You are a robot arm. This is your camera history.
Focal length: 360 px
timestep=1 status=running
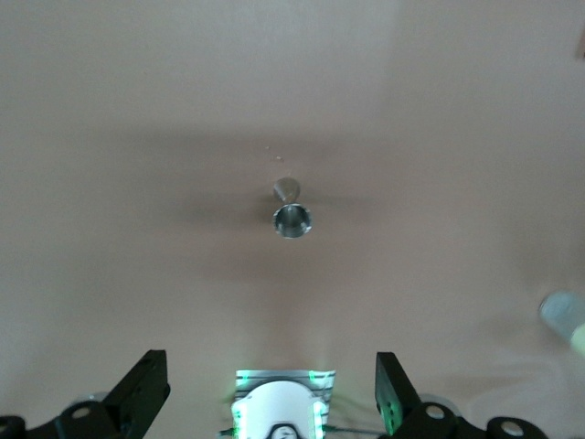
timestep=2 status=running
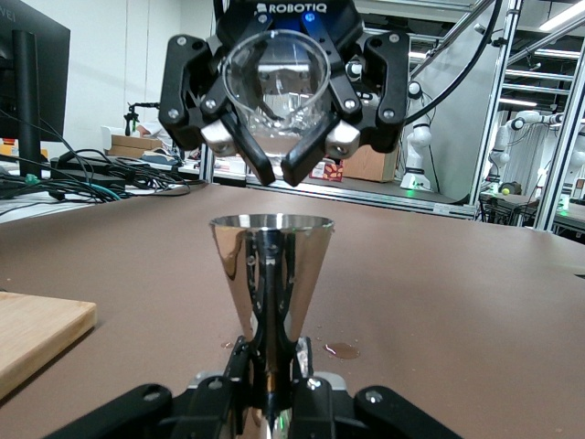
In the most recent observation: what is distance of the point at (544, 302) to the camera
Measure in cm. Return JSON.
{"answer_cm": 46.8}
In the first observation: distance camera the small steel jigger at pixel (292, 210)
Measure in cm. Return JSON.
{"answer_cm": 45.4}
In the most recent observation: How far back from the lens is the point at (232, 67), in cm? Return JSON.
{"answer_cm": 20.3}
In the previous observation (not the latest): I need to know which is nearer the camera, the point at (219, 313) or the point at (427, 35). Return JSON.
{"answer": "point at (427, 35)"}
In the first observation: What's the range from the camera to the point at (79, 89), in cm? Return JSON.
{"answer_cm": 45.8}
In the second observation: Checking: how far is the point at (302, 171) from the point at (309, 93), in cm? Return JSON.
{"answer_cm": 4.7}
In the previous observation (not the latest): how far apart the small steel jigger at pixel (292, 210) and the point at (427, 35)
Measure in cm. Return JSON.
{"answer_cm": 29.6}
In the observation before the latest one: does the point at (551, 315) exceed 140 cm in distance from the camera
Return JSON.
{"answer": false}
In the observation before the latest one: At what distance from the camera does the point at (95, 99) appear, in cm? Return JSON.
{"answer_cm": 46.5}
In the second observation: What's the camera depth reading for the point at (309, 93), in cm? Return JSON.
{"answer_cm": 21.0}
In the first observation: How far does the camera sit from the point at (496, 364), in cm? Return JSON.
{"answer_cm": 75.8}
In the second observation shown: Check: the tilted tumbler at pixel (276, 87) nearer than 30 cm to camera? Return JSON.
{"answer": true}
